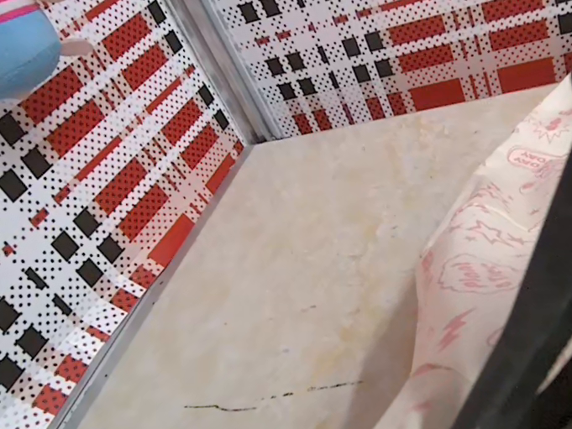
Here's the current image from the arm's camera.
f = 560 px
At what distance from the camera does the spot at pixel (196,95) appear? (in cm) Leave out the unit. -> 76.0
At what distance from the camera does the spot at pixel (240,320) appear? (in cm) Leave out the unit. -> 50.5
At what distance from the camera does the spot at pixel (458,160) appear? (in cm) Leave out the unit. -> 53.6
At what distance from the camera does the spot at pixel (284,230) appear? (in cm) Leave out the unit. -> 58.1
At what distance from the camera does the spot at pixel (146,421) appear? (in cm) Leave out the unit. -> 46.7
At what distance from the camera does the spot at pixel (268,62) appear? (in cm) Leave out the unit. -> 76.9
